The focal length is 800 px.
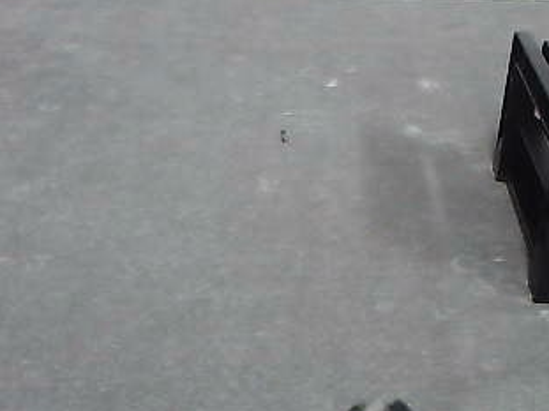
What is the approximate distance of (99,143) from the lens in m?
0.462

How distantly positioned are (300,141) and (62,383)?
0.213 meters

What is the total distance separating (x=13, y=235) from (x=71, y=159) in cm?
7.4

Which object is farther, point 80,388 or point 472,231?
point 472,231

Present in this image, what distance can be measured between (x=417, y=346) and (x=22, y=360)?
14.8 cm

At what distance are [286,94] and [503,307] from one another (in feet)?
0.792

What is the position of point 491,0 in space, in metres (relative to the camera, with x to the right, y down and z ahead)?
(0.190, -0.181, 0.696)

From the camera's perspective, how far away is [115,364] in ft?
1.004

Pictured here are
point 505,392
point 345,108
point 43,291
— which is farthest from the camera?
point 345,108

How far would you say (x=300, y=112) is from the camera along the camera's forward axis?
1.634ft

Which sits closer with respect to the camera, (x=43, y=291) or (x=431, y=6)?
(x=43, y=291)

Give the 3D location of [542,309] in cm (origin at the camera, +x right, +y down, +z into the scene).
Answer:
(11.2, 4.4, 32.4)

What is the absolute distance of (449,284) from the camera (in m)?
0.341

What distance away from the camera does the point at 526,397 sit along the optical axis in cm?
28.1

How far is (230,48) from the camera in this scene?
59.0 centimetres

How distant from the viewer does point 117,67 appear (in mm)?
559

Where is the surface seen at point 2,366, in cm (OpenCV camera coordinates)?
(-9.8, 5.9, 30.7)

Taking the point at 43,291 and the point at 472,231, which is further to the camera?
the point at 472,231

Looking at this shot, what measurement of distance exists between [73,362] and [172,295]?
0.050 meters

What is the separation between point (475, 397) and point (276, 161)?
20.0 cm

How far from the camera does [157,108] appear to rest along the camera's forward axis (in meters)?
0.502

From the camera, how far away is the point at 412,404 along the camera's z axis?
0.281m

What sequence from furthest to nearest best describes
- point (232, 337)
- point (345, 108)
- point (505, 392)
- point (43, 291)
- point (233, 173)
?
point (345, 108) > point (233, 173) > point (43, 291) > point (232, 337) > point (505, 392)
